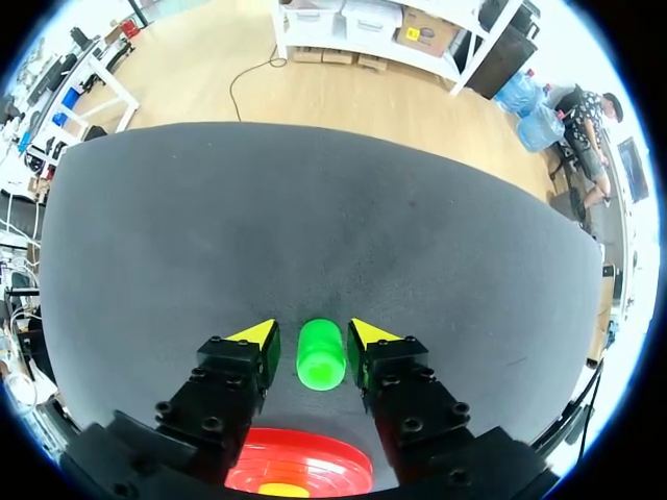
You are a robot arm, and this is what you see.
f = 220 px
**If I'm looking through this camera, how far away is the surface at column 150, row 329?**
around 13.4 cm

**Need to know the nearer one: the surface at column 384, row 72 or the surface at column 351, row 405.**
the surface at column 351, row 405

**Looking at this photo, what's the depth of the green cylinder at column 320, row 354?**
around 9.0 cm

**Which is closer to where the photo was taken from, the surface at column 454, row 390 or the surface at column 439, row 76?**
the surface at column 454, row 390

**What's the distance to the surface at column 334, row 232 from the camera position?**
around 14.5 cm

**please estimate depth for the surface at column 143, row 290**
around 13.8 cm

**Estimate how far the surface at column 143, row 290 lies from the green cylinder at column 320, row 354 in the physical scene.**
around 15.7 cm

**Based on this photo, what's the distance between the surface at column 334, row 232 and the surface at column 384, row 72?**
around 128.2 cm

